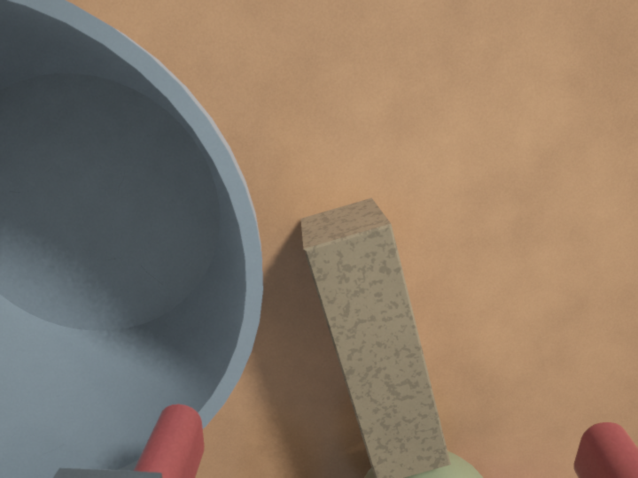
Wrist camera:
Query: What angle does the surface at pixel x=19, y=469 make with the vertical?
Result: around 4 degrees
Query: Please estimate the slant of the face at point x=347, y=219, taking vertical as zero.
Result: around 0 degrees
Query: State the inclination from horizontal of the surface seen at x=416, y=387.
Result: around 0 degrees
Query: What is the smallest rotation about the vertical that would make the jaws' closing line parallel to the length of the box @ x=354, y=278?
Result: around 73 degrees
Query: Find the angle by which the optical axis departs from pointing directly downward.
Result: around 18 degrees
